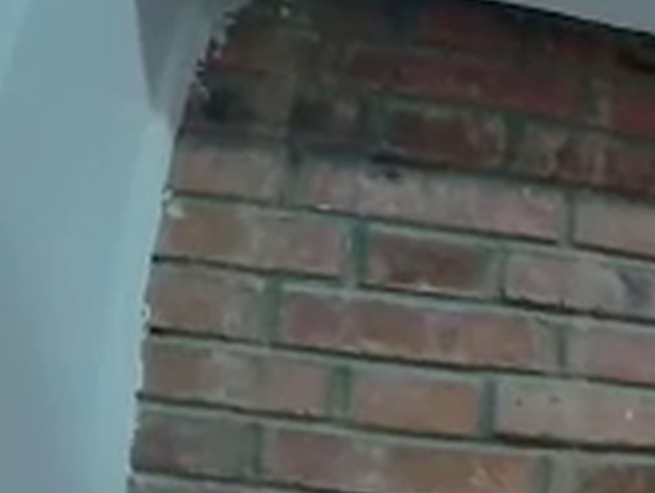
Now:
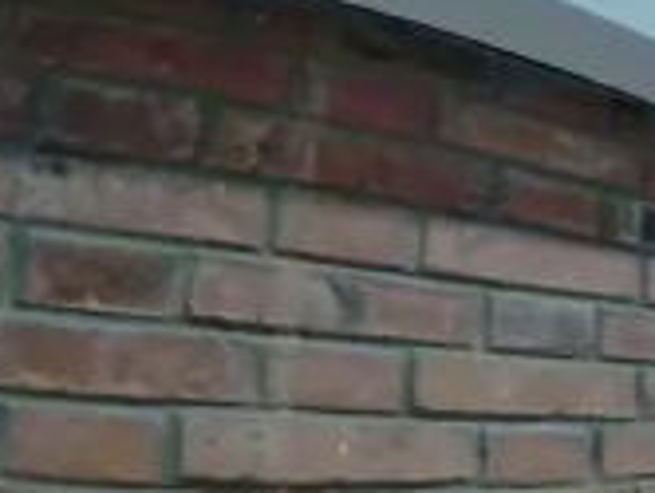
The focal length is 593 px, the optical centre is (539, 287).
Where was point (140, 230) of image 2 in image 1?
[461, 226]
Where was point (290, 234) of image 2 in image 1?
[585, 230]
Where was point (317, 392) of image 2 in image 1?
[607, 366]
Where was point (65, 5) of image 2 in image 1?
[384, 39]
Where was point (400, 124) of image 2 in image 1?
out of view
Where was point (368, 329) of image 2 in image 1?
[651, 313]
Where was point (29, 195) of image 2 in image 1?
[368, 197]
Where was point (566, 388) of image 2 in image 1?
out of view
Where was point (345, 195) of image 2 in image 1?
[630, 196]
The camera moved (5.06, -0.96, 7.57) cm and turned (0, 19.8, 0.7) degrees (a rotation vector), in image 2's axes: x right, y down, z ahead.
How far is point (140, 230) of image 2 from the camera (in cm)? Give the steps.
Match in image 1: (461, 226)
Lens distortion: too large to triangulate
Estimated depth ~ 38.1 cm
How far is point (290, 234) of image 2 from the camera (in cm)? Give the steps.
Match in image 1: (585, 230)
Lens distortion: too large to triangulate
Estimated depth ~ 43.7 cm
